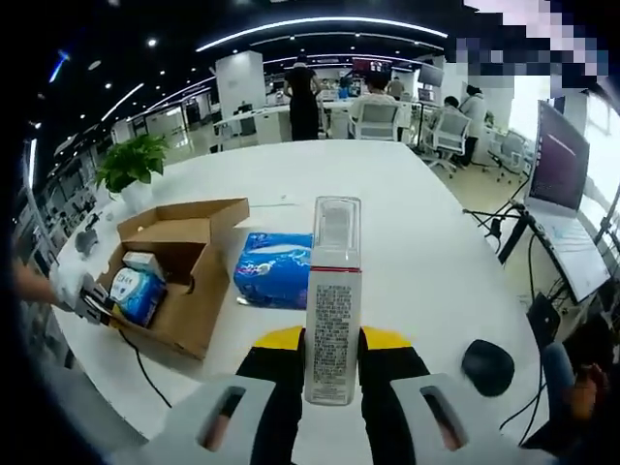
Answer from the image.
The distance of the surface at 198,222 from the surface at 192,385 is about 32.0 cm.
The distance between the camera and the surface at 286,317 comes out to 27.0 cm.
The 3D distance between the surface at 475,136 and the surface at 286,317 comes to 348.8 cm.
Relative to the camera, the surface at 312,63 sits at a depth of 398.1 cm.
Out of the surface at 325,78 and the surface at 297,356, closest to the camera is the surface at 297,356.
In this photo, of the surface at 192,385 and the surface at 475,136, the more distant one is the surface at 475,136.
